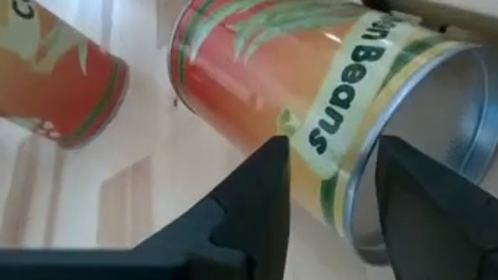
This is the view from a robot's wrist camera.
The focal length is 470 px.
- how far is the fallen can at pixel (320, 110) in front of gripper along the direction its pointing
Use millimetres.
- 14 mm
